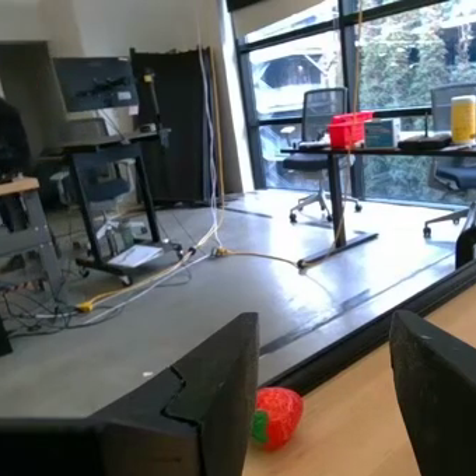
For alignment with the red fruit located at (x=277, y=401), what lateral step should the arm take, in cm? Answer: I'd say 1.8 centimetres left.
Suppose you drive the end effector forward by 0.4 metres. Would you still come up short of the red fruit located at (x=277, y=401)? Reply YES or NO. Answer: NO
